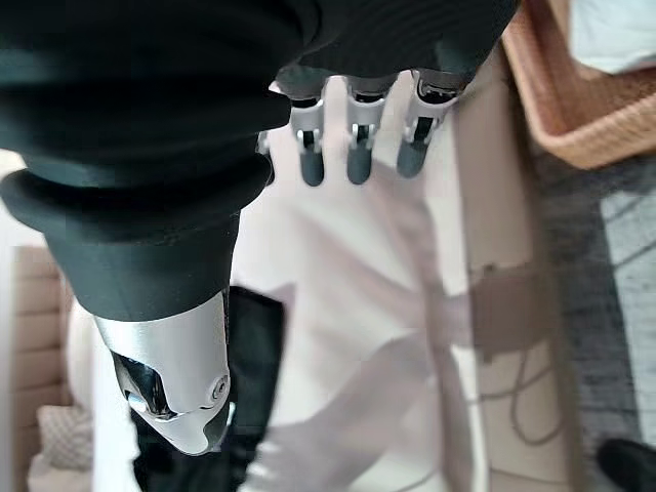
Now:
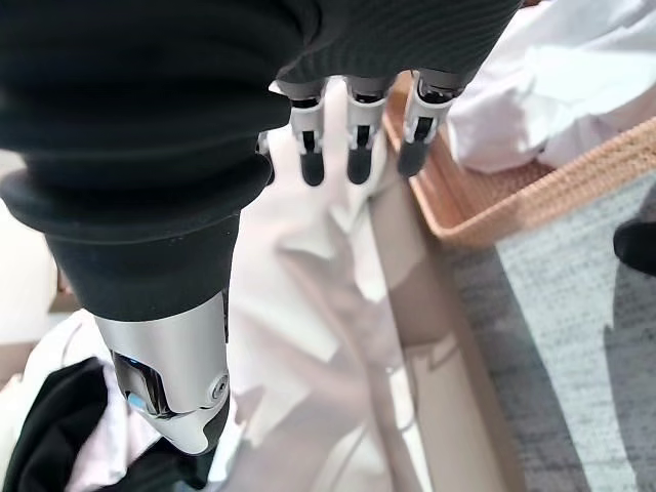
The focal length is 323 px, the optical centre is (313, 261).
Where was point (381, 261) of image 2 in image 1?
[460, 177]
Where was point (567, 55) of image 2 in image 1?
out of view
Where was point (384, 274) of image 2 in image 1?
[461, 191]
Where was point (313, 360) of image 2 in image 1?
[372, 274]
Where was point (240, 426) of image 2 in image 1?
[296, 326]
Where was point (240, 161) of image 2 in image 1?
on the gripper
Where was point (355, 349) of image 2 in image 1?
[417, 268]
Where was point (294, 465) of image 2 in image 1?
[346, 368]
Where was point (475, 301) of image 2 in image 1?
[555, 236]
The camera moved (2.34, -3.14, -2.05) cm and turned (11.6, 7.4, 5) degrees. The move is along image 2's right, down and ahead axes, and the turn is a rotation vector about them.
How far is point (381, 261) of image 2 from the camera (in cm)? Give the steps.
In image 1: (460, 177)
Lens distortion: small
Corrected for the turn = (460, 177) rotated by (-11.6, -7.4, -5) degrees = (404, 237)
Disparity in y = 237 - 261 = -24 px
Pixels from centre = 237 - 261 = -24 px
Depth = (focal length * move down - pixels from centre * move ahead) / disparity = (323 * (-3.14) - (-24) * (-2.05)) / (-24) = (-1014.22 - 49.2) / (-24) = -1063.42 / (-24) = 44.3 cm
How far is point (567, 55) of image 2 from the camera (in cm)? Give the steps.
In image 1: out of view, so can't triangulate
Depth by eye ~ 32.5 cm
